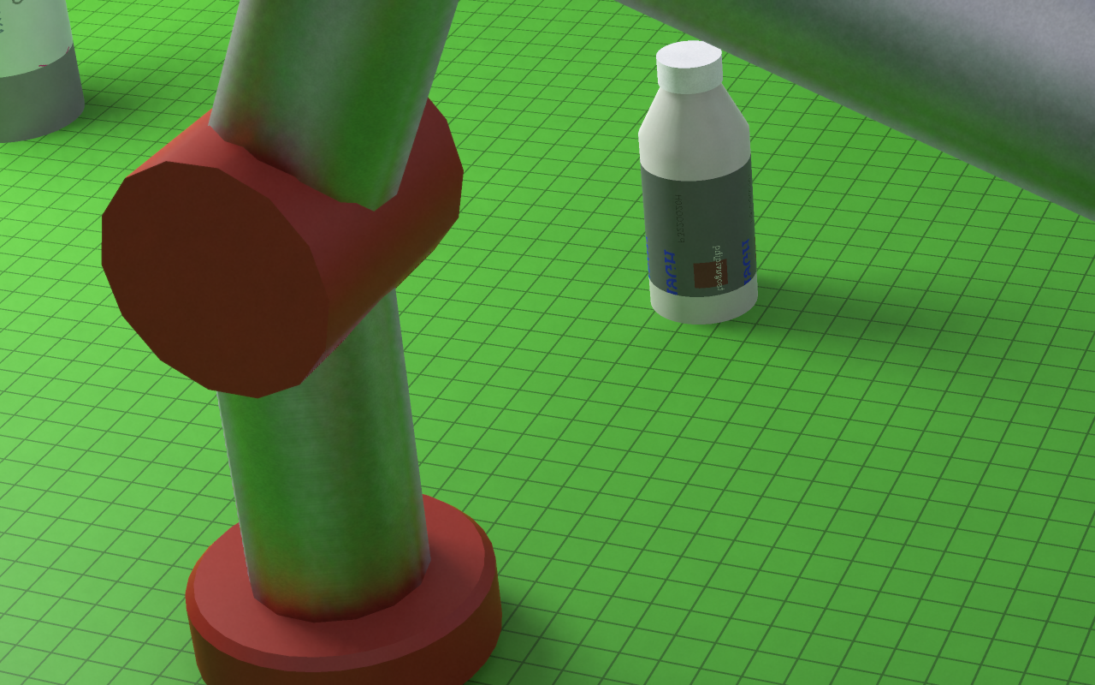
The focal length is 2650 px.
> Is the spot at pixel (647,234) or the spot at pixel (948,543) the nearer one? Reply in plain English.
The spot at pixel (948,543) is nearer the lens.
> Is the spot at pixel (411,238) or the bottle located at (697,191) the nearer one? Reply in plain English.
The spot at pixel (411,238) is nearer the lens.
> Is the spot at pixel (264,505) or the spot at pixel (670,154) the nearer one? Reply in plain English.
The spot at pixel (264,505) is nearer the lens.
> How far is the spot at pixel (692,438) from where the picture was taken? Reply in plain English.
Depth: 46 inches.
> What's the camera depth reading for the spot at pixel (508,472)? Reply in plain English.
46 inches, roughly.
